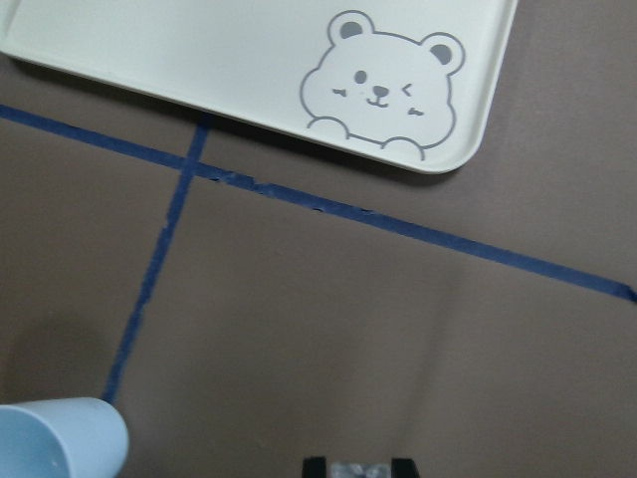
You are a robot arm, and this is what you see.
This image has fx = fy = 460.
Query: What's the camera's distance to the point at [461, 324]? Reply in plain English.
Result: The distance from the camera to the point at [461, 324] is 30.5 centimetres.
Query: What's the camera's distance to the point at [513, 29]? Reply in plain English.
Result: The distance from the camera to the point at [513, 29] is 33.5 centimetres.
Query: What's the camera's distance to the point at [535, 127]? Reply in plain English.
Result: The distance from the camera to the point at [535, 127] is 32.3 centimetres.
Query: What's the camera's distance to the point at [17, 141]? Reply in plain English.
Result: The distance from the camera to the point at [17, 141] is 34.0 centimetres.
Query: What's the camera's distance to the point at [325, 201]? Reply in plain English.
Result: The distance from the camera to the point at [325, 201] is 32.2 centimetres.
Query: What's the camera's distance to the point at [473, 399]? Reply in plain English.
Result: The distance from the camera to the point at [473, 399] is 29.8 centimetres.
